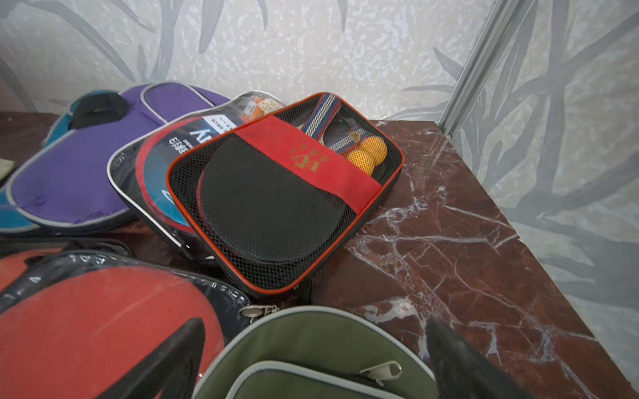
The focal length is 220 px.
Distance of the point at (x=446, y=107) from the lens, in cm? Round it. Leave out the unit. 45
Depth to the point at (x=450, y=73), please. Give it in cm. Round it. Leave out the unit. 42
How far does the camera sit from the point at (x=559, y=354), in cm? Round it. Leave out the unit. 20
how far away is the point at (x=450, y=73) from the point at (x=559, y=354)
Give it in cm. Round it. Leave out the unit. 41
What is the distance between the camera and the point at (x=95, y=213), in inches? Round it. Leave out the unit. 9
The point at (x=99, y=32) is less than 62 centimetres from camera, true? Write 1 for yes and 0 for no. 1
